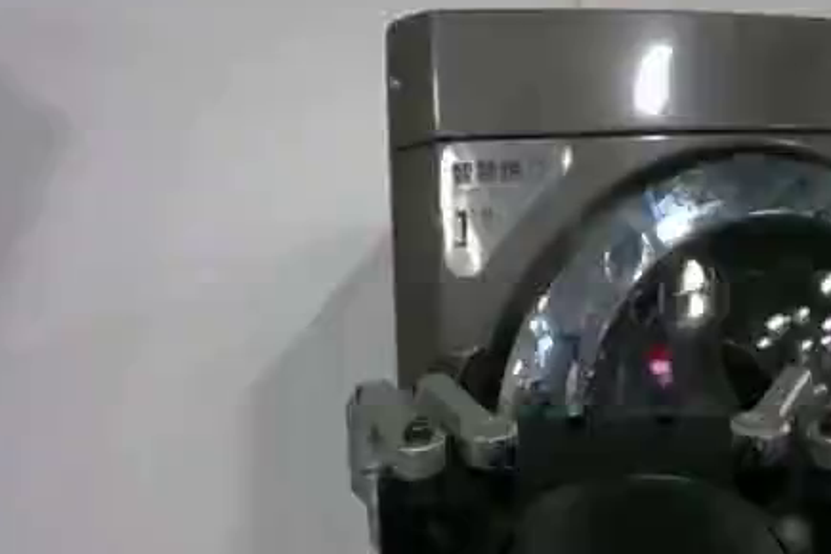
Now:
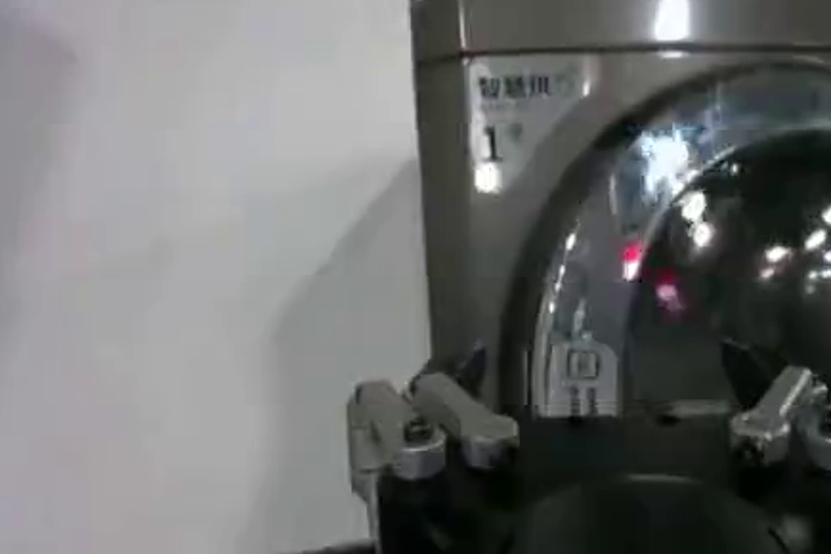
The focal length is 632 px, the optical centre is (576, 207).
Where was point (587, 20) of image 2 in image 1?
[560, 106]
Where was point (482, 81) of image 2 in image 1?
[456, 166]
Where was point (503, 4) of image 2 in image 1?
[479, 92]
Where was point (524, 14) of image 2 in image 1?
[499, 101]
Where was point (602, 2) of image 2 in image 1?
[575, 89]
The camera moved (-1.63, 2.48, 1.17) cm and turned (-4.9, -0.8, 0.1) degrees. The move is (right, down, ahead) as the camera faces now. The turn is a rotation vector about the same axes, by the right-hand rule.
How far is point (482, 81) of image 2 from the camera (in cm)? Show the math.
Same point in image 1: (456, 166)
Lens distortion: small
Without the rotation = (456, 166) rotated by (4.9, 0.8, -0.1) degrees = (464, 112)
Shift in y = 112 - 81 = 31 px
Pixels from centre = 112 - 207 = -95 px
Depth = (focal length * move down - pixels from centre * move ahead) / shift = (632 * 2.48 - (-95) * 1.17) / 31 = (1567.36 - (-111.15)) / 31 = 1678.51 / 31 = 54.1 cm
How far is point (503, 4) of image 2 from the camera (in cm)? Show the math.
Same point in image 1: (479, 92)
Lens distortion: small
Without the rotation = (479, 92) rotated by (4.9, 0.8, -0.1) degrees = (486, 36)
Shift in y = 36 - 4 = 32 px
Pixels from centre = 36 - 207 = -171 px
Depth = (focal length * move down - pixels from centre * move ahead) / shift = (632 * 2.48 - (-171) * 1.17) / 32 = (1567.36 - (-200.07)) / 32 = 1767.43 / 32 = 55.2 cm
